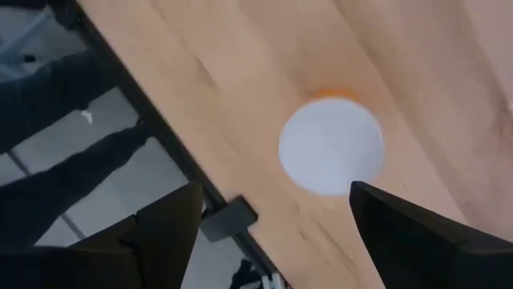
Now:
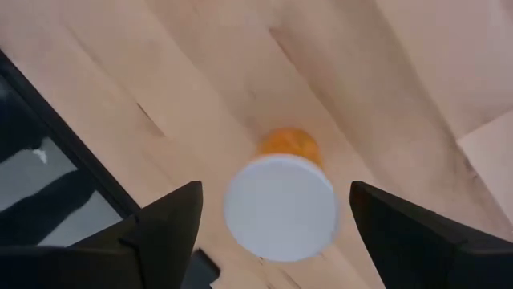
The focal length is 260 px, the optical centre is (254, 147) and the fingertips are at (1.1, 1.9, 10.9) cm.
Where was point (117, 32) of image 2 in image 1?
out of view
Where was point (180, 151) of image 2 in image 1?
[233, 106]
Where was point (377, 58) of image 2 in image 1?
[435, 16]
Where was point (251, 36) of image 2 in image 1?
out of view
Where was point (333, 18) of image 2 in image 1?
out of view
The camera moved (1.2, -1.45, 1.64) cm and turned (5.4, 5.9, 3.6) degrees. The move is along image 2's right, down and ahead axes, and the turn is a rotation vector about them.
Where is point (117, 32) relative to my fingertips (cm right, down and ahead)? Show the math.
In image 1: out of view, so can't triangulate
Depth ≈ 15.8 cm
Right of the camera = (x - centre x) * depth / focal length = (117 - 254) * 15.8 / 260 = -8.3 cm
Down from the camera = (y - centre y) * depth / focal length = (32 - 147) * 15.8 / 260 = -7.0 cm
Offset = (right, down, depth) - fingertips = (-8.3, -7.0, 15.8) - (1.1, 1.9, 10.9) = (-9.4, -8.9, 4.9) cm
Between the fingers? no
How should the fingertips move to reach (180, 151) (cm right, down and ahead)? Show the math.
In image 1: (233, 106)
Lens distortion: small
With the camera's turn undone = (233, 106) rotated by (-5.4, -5.9, -3.6) degrees = (204, 133)
Disparity in x = 204 - 180 = 24 px
Pixels from centre = 204 - 254 = -50 px
Depth = (focal length * move right - pixels from centre * move ahead) / disparity = (260 * 1.2 - (-50) * 1.64) / 24 = (312 - (-82)) / 24 = 394 / 24 = 16.4 cm
Right of the camera = (x - centre x) * depth / focal length = (180 - 254) * 16.4 / 260 = -4.7 cm
Down from the camera = (y - centre y) * depth / focal length = (151 - 147) * 16.4 / 260 = 0.3 cm
Offset = (right, down, depth) - fingertips = (-4.7, 0.3, 16.4) - (1.1, 1.9, 10.9) = (-5.8, -1.6, 5.5) cm
Between the fingers? no
